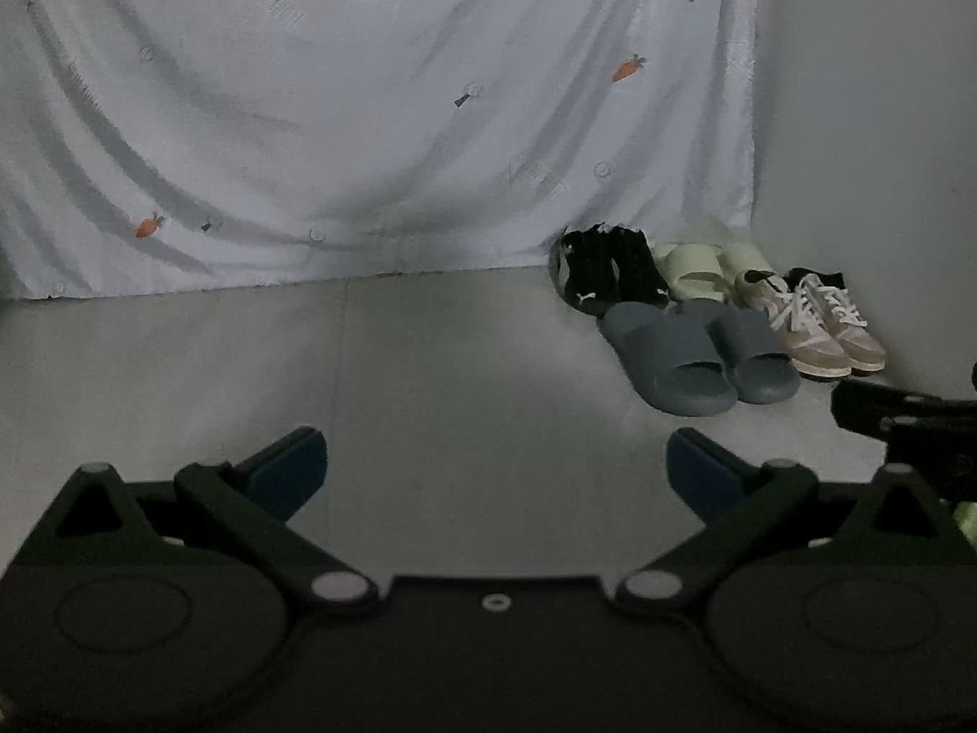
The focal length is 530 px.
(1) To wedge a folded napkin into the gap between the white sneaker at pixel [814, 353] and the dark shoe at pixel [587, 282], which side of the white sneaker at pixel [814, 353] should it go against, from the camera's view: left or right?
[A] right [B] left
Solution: [B] left
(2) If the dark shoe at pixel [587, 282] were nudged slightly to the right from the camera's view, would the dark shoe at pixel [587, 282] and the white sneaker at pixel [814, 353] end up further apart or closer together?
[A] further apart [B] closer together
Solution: [B] closer together
